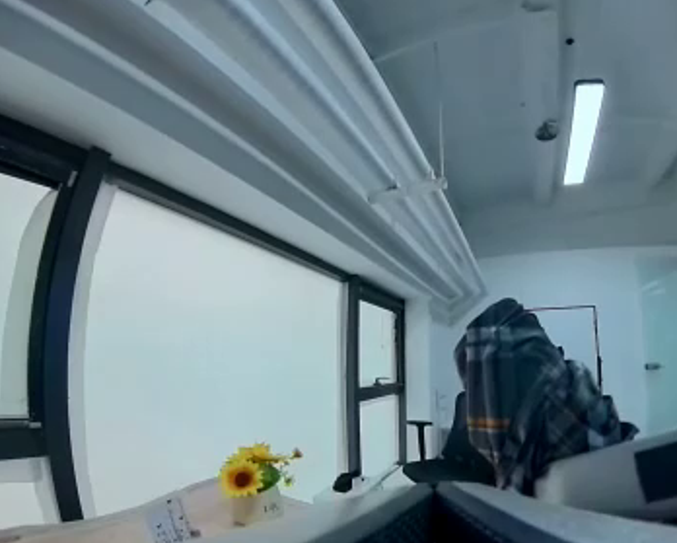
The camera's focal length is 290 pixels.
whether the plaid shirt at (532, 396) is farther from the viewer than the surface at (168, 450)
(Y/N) N.
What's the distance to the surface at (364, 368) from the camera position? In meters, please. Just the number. 2.239
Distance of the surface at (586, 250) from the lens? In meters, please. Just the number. 2.660
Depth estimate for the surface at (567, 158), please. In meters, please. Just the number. 1.978
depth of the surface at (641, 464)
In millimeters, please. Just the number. 52
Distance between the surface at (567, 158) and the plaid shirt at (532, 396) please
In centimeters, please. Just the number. 278.5
